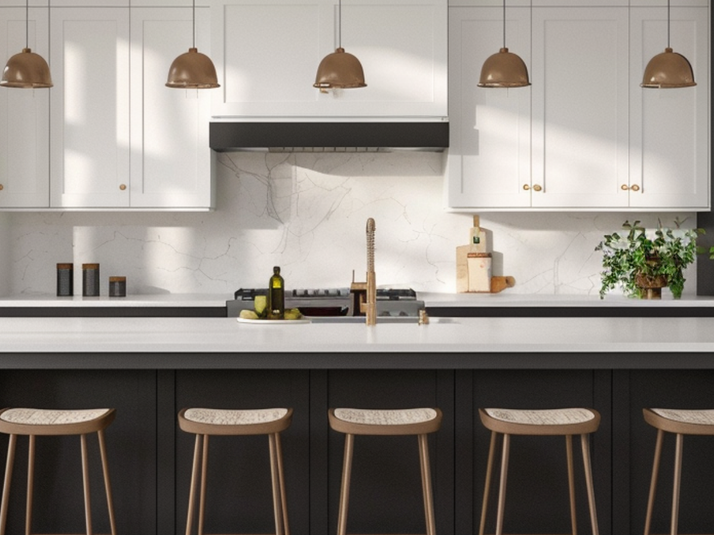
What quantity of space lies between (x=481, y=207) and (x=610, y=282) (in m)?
0.80

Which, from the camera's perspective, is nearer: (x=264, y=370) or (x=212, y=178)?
(x=264, y=370)

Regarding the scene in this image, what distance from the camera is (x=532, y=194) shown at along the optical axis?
16.5 ft

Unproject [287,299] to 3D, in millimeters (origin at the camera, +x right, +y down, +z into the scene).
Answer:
(-358, 164, 4854)

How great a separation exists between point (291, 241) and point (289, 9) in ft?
4.35

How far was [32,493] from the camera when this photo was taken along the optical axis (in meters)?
3.19

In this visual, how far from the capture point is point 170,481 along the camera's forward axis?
333cm

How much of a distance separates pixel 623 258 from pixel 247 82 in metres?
2.21

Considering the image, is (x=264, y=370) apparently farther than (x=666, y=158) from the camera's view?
No

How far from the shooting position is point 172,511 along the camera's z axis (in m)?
3.33

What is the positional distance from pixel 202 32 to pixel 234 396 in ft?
8.03

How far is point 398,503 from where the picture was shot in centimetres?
330

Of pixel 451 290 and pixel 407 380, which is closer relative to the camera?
pixel 407 380

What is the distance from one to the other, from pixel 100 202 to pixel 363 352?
263 cm

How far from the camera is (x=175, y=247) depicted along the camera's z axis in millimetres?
5536

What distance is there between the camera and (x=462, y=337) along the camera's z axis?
3095 millimetres

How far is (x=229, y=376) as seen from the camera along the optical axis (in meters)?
3.32

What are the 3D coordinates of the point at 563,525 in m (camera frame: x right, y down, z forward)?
(0.73, 0.91, 3.29)

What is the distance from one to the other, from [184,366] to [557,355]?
1189 mm

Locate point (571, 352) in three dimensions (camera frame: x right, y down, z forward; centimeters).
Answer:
(68, 27, 296)

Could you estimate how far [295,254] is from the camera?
5503mm
